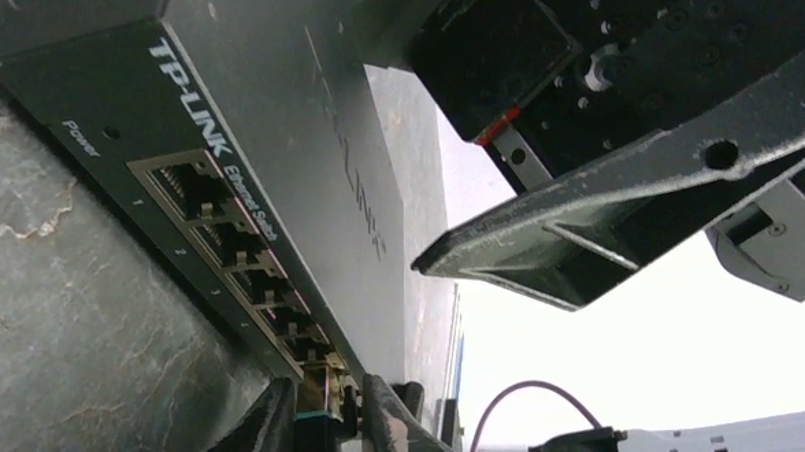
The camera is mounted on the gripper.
the black box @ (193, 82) distance (gripper tips):
88 mm
